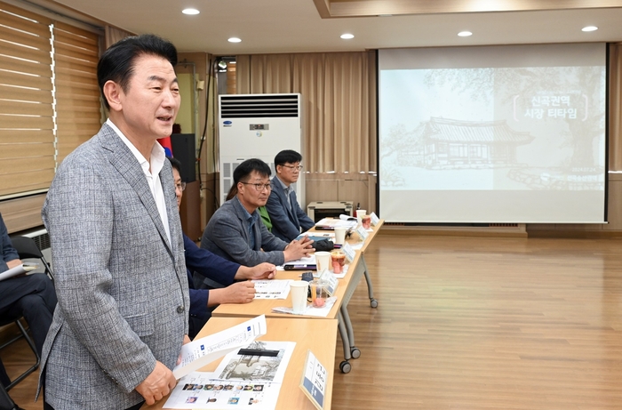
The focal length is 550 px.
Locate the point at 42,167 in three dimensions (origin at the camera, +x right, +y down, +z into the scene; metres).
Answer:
(-2.39, -0.33, 4.90)

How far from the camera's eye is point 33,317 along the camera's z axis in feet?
10.00

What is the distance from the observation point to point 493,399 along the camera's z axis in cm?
293

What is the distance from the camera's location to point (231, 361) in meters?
1.60

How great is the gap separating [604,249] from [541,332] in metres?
3.51

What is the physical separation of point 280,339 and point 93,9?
13.9 ft

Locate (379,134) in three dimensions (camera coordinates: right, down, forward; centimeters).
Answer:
(96, -98, 768)

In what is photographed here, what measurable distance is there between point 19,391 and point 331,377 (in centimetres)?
235

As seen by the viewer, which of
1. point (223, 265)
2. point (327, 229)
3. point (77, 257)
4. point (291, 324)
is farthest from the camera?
point (327, 229)

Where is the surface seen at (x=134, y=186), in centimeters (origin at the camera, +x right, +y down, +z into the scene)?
(-41, -4, 127)

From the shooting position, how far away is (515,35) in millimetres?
6555

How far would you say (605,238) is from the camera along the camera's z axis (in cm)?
754

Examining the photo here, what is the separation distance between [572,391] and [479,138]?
16.6ft

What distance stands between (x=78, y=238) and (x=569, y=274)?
18.0 ft

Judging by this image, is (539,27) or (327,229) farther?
(539,27)

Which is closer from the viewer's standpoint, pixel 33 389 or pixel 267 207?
pixel 33 389

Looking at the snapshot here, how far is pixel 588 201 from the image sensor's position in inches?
293

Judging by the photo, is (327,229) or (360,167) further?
(360,167)

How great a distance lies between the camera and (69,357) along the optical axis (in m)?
1.25

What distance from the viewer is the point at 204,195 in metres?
7.70

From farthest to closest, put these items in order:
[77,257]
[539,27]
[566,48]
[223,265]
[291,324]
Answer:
1. [566,48]
2. [539,27]
3. [223,265]
4. [291,324]
5. [77,257]

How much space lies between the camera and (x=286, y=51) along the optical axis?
24.5ft

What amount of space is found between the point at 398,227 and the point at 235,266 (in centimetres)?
531
